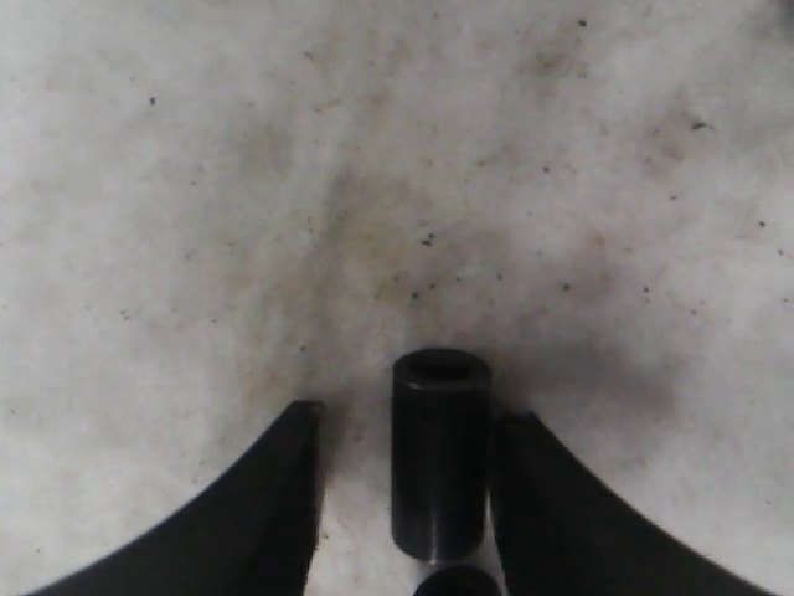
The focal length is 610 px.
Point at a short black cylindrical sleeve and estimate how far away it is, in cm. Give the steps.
Position in the image: (441, 453)
Edge pixels: (442, 348), (442, 563)
Span in pixels = 563 - 348 = 215 px
True span ≈ 3.8 cm
Distance = focal length × true span / span in pixels = 610 × 3.8 / 215 = 10.8 cm
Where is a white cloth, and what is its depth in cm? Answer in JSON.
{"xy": [374, 186], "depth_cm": 11.2}
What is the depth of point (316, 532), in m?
0.108
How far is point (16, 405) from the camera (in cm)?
12.9
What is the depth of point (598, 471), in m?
0.121
